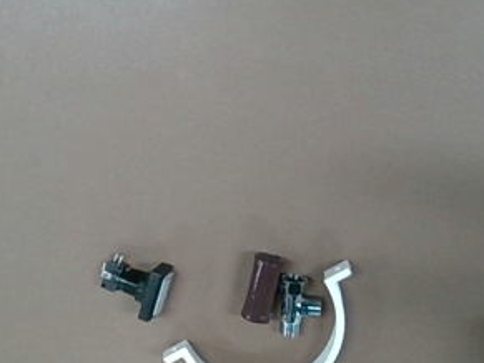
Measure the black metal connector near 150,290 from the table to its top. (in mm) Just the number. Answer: 29
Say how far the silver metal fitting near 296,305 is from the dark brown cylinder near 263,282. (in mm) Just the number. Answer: 39
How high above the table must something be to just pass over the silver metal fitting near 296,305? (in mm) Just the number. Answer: 21
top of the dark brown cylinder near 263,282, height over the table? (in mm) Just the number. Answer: 24
